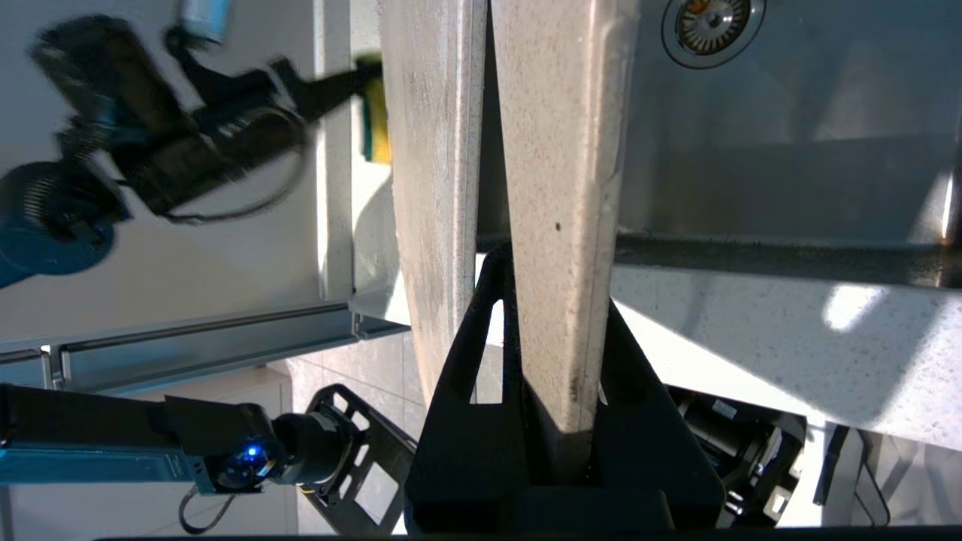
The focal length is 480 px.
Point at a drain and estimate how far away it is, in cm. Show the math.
Location: (709, 27)
Opposite edges: (662, 34), (754, 34)
Apparent span = 754 - 662 = 92 px
Actual span ≈ 10.4 cm
Distance from the camera = focal length · actual span / apparent span = 480 · 10.4 / 92 = 54.3 cm
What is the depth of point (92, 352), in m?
0.524
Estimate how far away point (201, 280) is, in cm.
60.1
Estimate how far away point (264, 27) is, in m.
0.658
